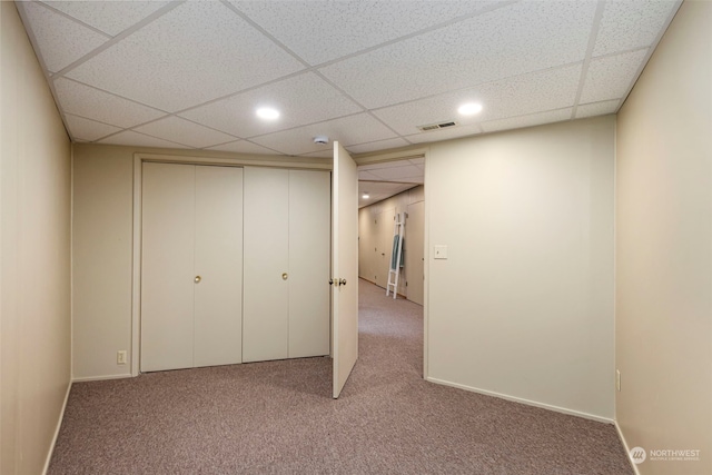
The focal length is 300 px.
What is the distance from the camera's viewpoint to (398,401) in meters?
2.39

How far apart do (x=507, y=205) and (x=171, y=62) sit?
2379 millimetres

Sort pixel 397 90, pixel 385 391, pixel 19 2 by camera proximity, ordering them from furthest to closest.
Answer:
pixel 385 391, pixel 397 90, pixel 19 2

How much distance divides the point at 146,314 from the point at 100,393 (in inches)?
27.0

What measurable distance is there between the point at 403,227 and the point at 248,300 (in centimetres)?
409

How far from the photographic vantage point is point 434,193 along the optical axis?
8.87ft

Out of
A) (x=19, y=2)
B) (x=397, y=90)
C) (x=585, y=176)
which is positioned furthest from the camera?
(x=585, y=176)

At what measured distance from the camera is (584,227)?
2150mm

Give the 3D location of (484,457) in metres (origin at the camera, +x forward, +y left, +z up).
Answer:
(1.77, -0.75, -1.29)

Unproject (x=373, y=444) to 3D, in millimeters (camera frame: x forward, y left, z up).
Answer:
(1888, -108, -1292)

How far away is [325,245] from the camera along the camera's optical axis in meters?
3.35

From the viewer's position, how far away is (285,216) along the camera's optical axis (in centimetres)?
324

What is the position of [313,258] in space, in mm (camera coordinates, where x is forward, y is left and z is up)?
(3316, 470, -232)

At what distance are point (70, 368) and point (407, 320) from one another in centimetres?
396

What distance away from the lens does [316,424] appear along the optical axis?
208cm

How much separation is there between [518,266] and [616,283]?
588 mm

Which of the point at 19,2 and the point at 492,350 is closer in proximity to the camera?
the point at 19,2

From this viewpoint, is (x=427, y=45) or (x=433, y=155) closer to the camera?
(x=427, y=45)

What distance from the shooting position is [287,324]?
3.26 m

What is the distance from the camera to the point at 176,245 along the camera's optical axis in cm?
296

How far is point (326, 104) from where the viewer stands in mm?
1944

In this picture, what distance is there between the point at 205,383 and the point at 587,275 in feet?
10.5

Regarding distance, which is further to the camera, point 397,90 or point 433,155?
point 433,155
